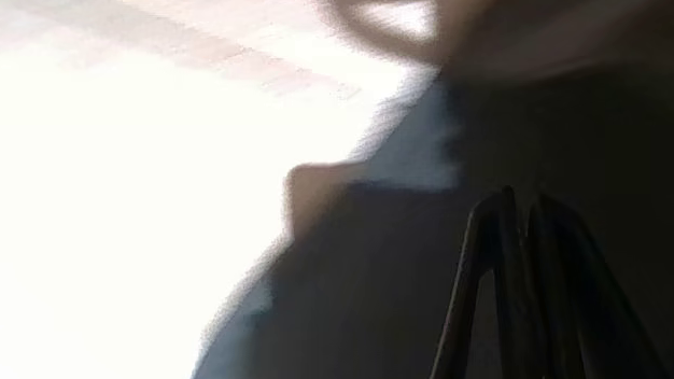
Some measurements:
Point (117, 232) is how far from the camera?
About 0.175 m.
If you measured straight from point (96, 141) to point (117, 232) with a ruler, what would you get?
About 0.021 m.
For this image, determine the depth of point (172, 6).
About 0.163 m.
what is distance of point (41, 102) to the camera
About 0.174 m.
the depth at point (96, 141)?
About 0.173 m.
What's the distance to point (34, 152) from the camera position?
About 0.176 m.
